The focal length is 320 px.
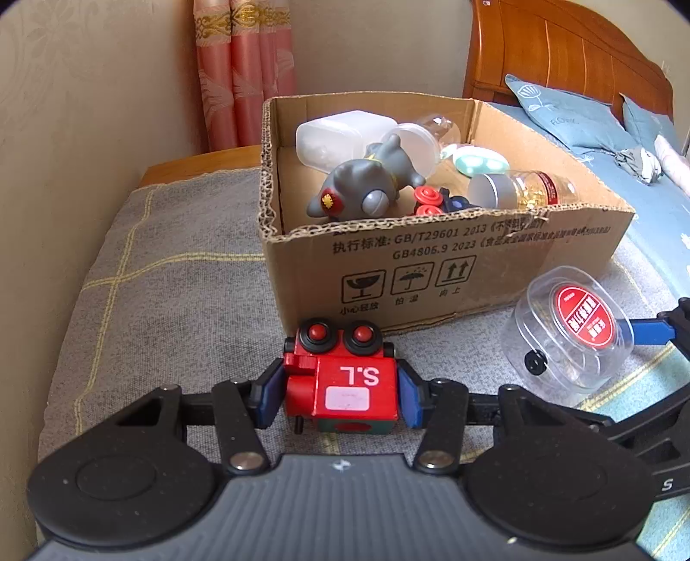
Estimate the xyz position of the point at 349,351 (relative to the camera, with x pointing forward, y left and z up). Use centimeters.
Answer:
(13.8, -0.3, -2.6)

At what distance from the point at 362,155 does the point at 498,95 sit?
1.15 metres

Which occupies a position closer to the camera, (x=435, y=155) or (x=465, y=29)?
(x=435, y=155)

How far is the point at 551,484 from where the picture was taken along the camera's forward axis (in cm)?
4.4

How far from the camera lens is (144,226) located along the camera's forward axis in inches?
9.57

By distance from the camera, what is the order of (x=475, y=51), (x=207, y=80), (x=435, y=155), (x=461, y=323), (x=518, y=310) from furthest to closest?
(x=475, y=51)
(x=207, y=80)
(x=435, y=155)
(x=461, y=323)
(x=518, y=310)

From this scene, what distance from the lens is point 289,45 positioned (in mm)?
759

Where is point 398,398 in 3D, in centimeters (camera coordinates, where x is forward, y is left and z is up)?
(12.4, -2.3, -4.4)

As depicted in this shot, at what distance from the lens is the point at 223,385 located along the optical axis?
97 millimetres

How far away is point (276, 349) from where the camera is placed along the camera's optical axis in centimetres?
17.0

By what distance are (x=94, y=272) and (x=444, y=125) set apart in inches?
13.69

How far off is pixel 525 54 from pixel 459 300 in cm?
134.3

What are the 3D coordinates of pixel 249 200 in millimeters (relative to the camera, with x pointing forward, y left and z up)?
(261, 79, 77)

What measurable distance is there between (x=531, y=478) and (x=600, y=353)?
0.13 m

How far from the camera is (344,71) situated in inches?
41.05

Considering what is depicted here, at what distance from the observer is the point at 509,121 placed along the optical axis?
27.5cm

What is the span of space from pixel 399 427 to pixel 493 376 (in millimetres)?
62

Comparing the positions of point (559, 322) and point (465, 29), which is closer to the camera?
point (559, 322)

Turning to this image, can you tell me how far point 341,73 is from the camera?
104.3cm

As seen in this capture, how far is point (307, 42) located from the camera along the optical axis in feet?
3.04

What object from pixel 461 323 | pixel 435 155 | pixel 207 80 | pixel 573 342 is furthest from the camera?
pixel 207 80

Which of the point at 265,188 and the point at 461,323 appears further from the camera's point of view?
the point at 461,323

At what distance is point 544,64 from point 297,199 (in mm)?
1391
